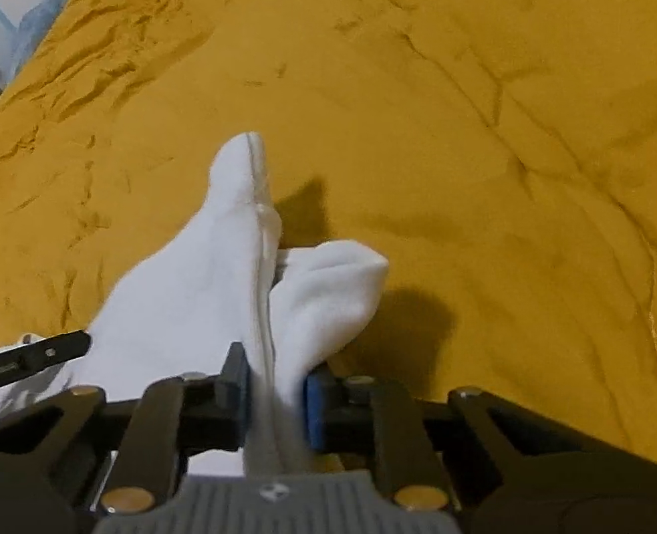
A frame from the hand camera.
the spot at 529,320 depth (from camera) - 145 millimeters
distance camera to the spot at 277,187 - 260 millimeters
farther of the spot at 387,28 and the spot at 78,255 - the spot at 78,255
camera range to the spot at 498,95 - 205 millimeters
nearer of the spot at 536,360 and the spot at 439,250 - the spot at 536,360
